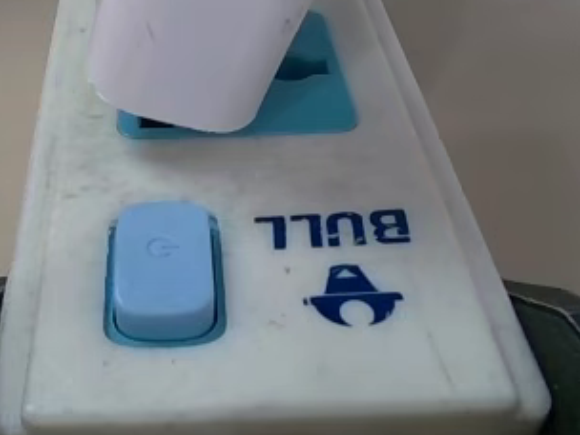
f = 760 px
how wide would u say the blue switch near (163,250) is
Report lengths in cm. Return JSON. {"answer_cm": 1.1}
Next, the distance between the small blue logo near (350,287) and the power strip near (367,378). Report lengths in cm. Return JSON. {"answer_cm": 1.1}
